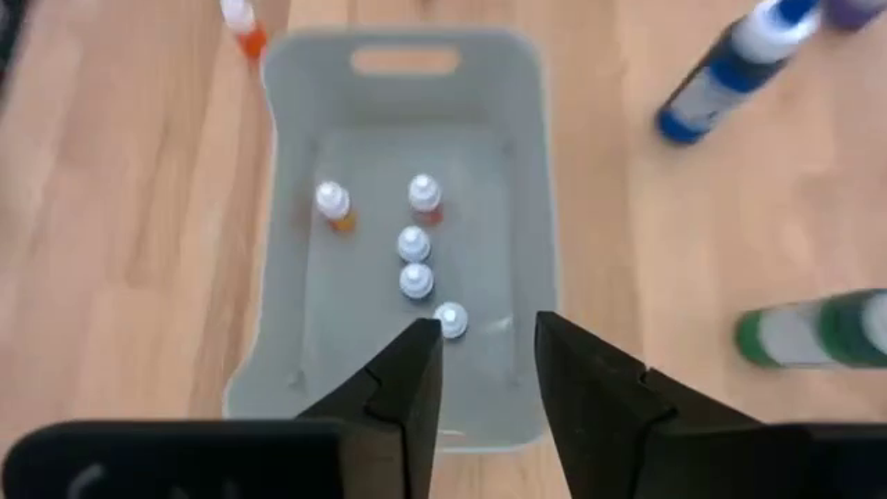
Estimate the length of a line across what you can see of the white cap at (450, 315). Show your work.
Real size ≈ 2.1 cm
Edge pixels: (445, 304), (461, 336)
Size in the image = sqrt((461 - 445)^2 + (336 - 304)^2) = 36 px
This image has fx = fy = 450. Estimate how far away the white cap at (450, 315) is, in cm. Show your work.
Distance from the camera = focal length * real size / size in the image = 450 * 2.1 / 36 = 26.2 cm
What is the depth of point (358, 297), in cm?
26.3
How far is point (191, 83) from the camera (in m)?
0.30
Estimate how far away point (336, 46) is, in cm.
23.1
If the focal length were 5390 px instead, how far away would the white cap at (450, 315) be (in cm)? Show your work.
Distance from the camera = focal length * real size / size in the image = 5390 * 2.1 / 36 = 314.4 cm
